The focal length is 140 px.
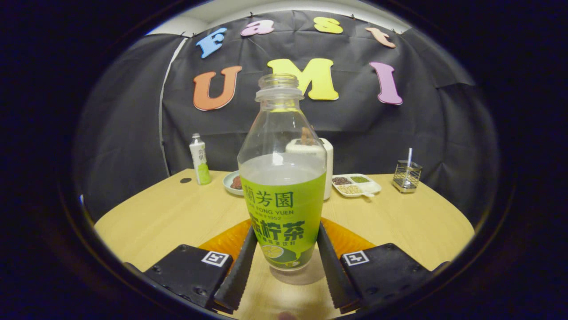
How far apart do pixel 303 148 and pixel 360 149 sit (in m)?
0.61

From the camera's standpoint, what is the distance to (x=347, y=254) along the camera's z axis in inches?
2.54

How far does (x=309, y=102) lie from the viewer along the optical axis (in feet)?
1.90

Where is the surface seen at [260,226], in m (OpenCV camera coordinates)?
(-0.020, 0.052, 0.092)

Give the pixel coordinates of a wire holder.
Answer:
[405, 175]

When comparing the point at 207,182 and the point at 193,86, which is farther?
the point at 193,86

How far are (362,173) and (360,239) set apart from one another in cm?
62.7

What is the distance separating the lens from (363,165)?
2.039 feet

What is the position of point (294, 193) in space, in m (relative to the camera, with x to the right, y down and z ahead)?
(0.004, 0.020, 0.080)

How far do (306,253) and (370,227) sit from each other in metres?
0.22

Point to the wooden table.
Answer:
[169,218]

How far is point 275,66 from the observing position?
54.6 cm

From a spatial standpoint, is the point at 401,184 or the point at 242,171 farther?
the point at 401,184

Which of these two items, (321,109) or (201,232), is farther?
(321,109)

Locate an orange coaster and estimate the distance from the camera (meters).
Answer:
(222, 242), 0.086 meters

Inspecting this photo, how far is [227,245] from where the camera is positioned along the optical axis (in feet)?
0.28

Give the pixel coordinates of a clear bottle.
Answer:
(284, 195)

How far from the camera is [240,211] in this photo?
0.34 m

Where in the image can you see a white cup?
(328,164)

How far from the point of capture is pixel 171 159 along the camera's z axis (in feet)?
2.26

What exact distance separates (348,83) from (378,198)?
57.2 cm

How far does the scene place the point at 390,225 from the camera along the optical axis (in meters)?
0.23
